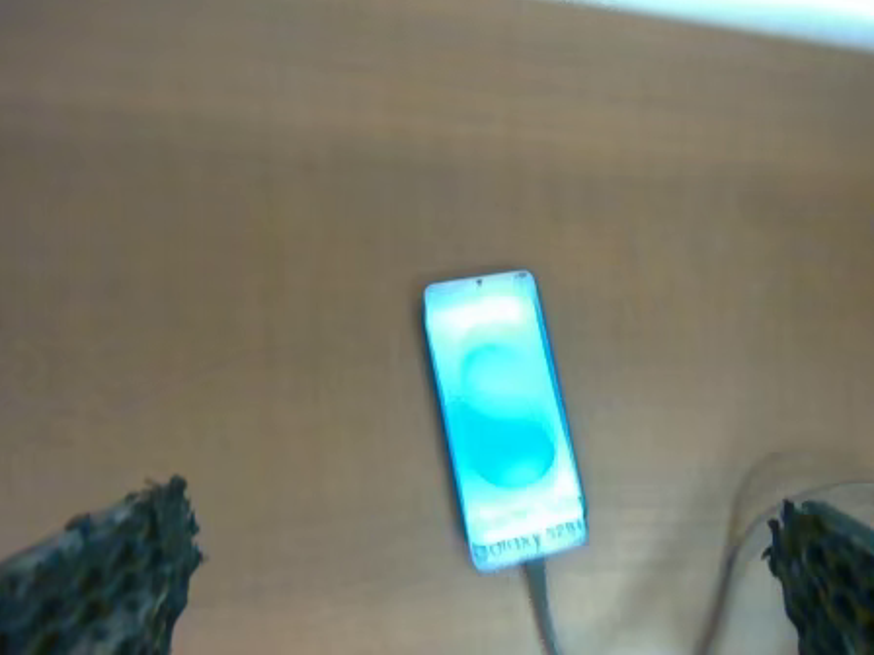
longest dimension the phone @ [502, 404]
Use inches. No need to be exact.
My estimate is 7 inches.

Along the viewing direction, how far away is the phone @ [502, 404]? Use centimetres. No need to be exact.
I'd estimate 38 centimetres.

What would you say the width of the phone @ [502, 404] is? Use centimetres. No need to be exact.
Best guess: 7 centimetres.

